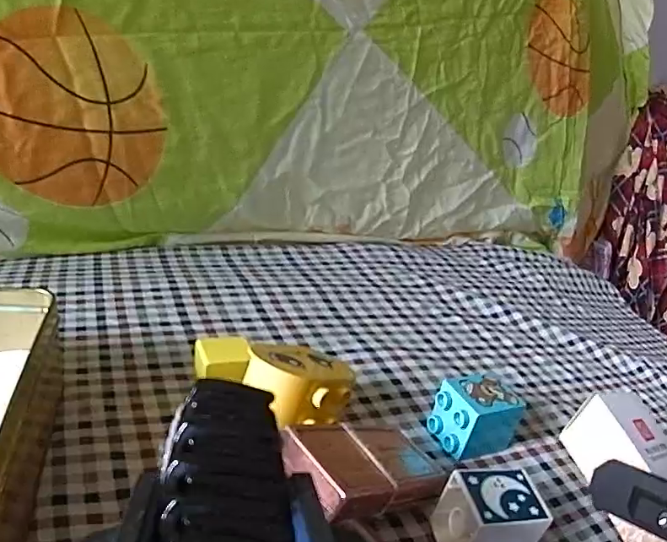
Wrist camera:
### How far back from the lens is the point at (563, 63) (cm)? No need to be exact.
56cm.

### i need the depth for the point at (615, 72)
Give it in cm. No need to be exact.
67cm.

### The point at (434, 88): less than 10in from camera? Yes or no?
No.

